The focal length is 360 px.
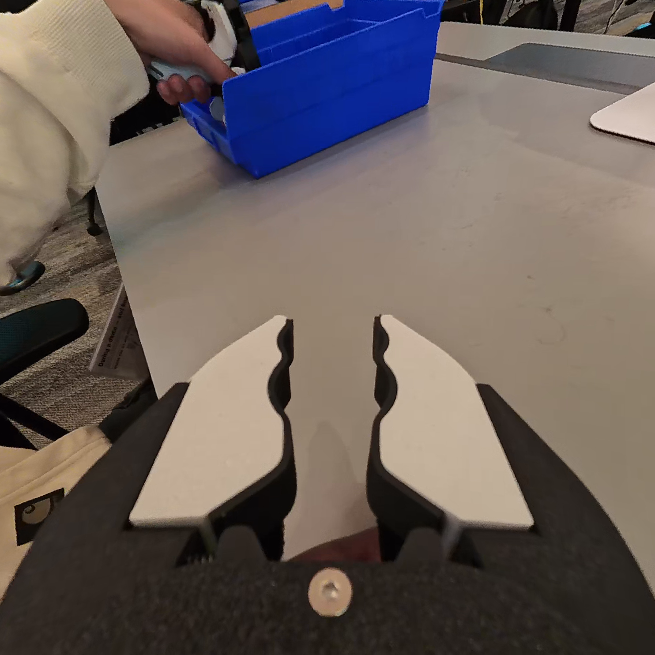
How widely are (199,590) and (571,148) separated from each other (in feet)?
1.51

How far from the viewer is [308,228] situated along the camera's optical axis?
351 mm

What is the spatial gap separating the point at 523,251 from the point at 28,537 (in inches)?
17.52

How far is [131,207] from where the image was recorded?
451mm

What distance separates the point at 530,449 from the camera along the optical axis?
0.240 feet

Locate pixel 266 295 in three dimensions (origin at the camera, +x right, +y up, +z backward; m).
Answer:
(-0.050, 0.025, -0.295)

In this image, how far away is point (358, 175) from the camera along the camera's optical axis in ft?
1.32

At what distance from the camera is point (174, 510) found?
6.2 cm

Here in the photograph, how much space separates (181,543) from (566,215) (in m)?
0.35

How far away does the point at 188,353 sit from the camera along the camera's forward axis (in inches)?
10.49

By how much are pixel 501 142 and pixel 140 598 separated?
18.52 inches

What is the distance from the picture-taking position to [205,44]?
0.37m

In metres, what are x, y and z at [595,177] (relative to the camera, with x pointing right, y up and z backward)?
(0.239, 0.132, -0.320)

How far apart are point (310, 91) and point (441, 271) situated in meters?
0.27

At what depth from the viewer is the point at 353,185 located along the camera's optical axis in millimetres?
390

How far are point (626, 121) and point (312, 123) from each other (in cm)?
32.8

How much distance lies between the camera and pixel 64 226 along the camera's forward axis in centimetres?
223.3

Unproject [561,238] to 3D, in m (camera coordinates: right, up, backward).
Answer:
(0.182, 0.068, -0.276)
